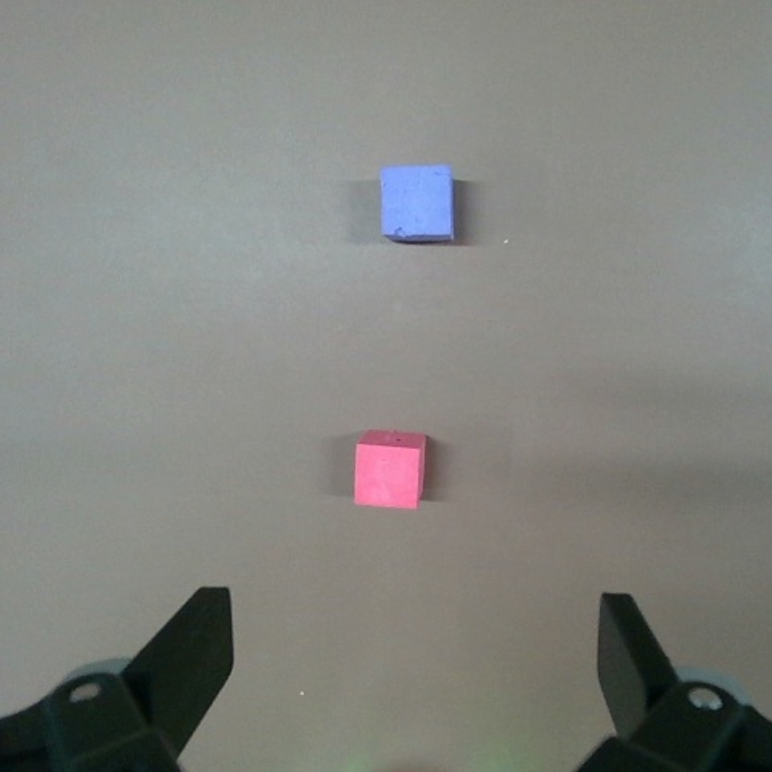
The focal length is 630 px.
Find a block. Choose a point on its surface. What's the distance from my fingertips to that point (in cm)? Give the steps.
Where the fingertips would meet: pixel (416, 628), depth ~ 16.4 cm
Block: pixel (415, 192), depth ~ 54.5 cm
Ahead = object depth - fingertip depth = 54.5 - 16.4 = 38.1 cm
Right of the fingertips ~ -2.4 cm
Down from the fingertips ~ -23.8 cm
Total distance = sqrt(ahead**2 + right**2 + down**2) = sqrt(38.1**2 + (-2.4)**2 + (-23.8)**2) = 45.0 cm
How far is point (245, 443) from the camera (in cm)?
64.3
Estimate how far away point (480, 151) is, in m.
0.592
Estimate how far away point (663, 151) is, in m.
0.585
